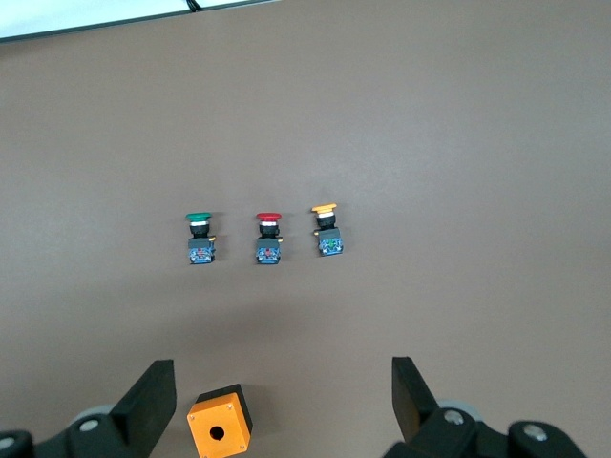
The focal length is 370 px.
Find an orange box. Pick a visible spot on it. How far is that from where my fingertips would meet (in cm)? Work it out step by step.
Where the fingertips would meet: pixel (283, 364), depth ≈ 16.4 cm
Orange box: pixel (219, 424), depth ≈ 53.9 cm
Ahead = object depth − fingertip depth = 53.9 − 16.4 = 37.5 cm
Right of the fingertips ≈ -12.0 cm
Down from the fingertips ≈ 22.5 cm
Total distance = √(ahead² + right² + down²) = √(37.5² + (-12.0)² + 22.5²) = 45.3 cm
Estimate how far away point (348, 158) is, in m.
0.586
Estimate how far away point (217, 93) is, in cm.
58.2
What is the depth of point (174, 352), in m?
0.599
